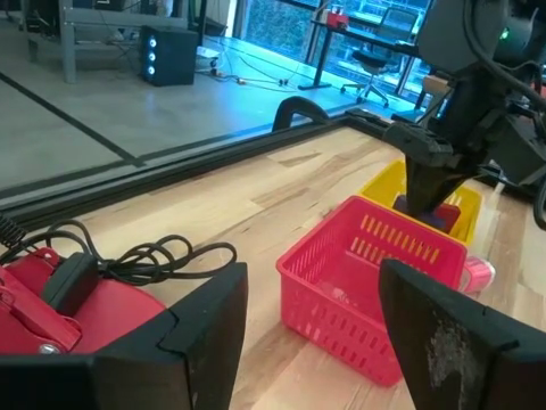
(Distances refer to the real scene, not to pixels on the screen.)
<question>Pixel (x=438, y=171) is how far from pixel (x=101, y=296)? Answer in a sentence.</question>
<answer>I'd say 1.0 feet.</answer>
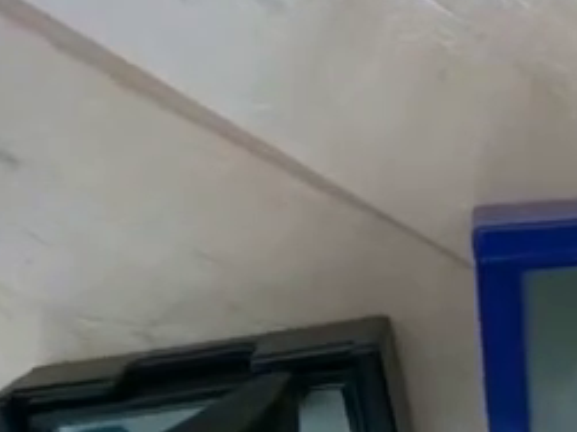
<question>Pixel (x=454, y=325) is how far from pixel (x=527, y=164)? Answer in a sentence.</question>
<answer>I'd say 0.1 feet.</answer>
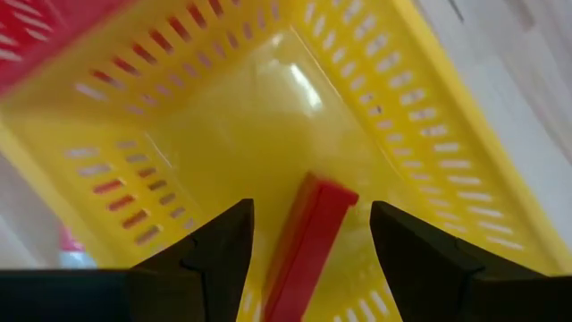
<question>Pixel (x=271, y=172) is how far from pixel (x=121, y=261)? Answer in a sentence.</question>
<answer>I'd say 0.2 feet.</answer>
